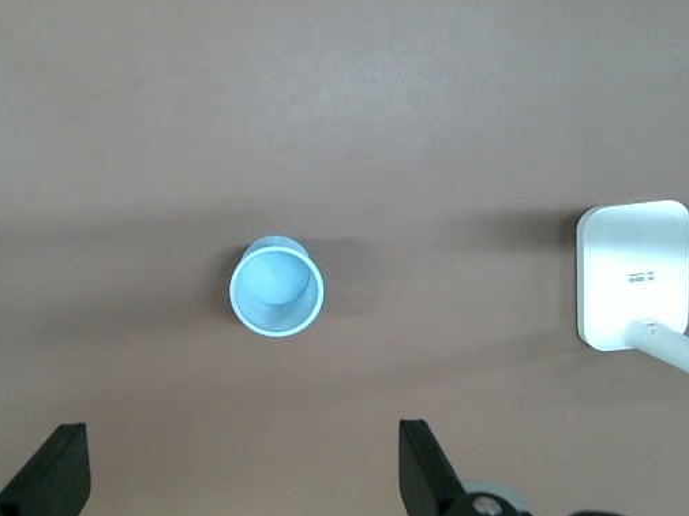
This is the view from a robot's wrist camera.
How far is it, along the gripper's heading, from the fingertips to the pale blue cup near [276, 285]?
16.9 in
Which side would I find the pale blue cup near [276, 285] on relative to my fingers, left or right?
Right
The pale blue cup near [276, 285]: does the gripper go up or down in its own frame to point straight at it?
Down
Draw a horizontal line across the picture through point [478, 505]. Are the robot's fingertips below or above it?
Above
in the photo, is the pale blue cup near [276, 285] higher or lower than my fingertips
Higher
